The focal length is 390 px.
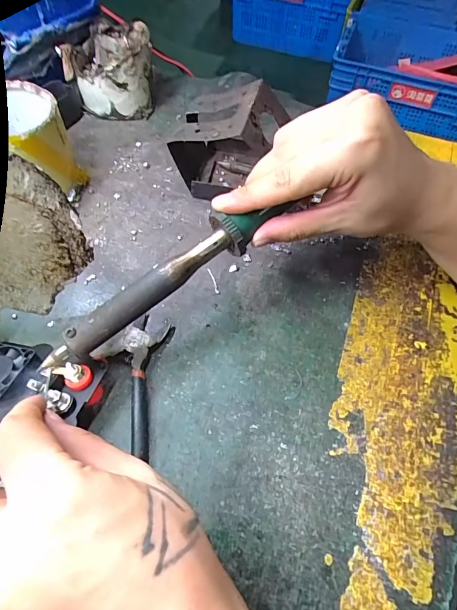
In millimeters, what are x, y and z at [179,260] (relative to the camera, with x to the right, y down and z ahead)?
(-31, -28, 246)

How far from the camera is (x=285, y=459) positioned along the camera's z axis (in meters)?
0.24

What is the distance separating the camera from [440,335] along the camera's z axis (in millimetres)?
292

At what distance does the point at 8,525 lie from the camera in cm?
13.6

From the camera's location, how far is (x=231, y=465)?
240 mm

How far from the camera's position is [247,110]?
299 millimetres

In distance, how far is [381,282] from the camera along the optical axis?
0.32m

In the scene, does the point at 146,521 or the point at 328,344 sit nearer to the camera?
the point at 146,521

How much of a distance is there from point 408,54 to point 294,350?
173.2 centimetres

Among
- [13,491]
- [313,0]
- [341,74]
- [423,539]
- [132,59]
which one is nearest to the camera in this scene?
[13,491]

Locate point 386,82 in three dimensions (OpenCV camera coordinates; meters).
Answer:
(0.530, -0.745, 1.305)

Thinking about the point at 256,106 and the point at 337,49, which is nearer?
the point at 256,106

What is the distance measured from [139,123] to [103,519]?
390 mm

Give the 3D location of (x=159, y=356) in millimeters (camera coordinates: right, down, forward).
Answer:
(-49, 37, 276)

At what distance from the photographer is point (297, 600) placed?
20.6cm

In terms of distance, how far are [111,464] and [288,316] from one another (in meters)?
0.17

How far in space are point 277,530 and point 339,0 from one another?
2.02 meters

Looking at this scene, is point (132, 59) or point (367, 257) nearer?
point (367, 257)

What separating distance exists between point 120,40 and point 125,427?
0.40 meters

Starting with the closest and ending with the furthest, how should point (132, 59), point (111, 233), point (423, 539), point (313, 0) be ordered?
1. point (423, 539)
2. point (111, 233)
3. point (132, 59)
4. point (313, 0)

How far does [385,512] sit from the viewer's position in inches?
9.00

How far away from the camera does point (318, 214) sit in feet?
0.81

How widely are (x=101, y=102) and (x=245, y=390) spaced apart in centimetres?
33.1
